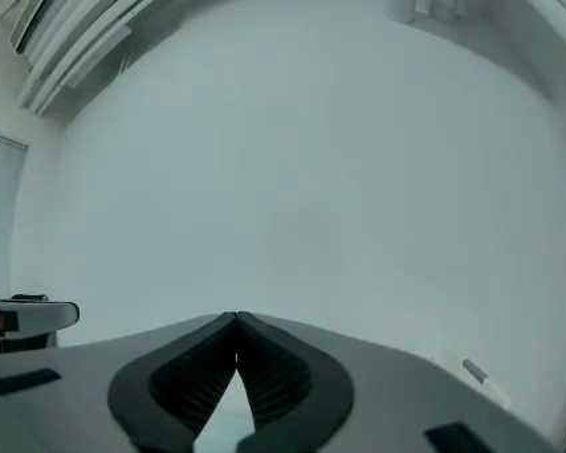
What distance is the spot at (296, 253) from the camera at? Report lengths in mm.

Roughly 529 mm from the viewpoint.

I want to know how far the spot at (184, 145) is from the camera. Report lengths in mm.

It's about 657 mm away.

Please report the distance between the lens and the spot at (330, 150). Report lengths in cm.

The depth is 53.7 cm.

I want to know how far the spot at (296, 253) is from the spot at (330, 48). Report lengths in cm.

They're about 70.2 cm apart.

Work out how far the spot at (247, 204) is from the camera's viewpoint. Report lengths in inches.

I'd say 22.6 in.

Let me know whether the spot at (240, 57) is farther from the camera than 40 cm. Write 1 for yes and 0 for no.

1

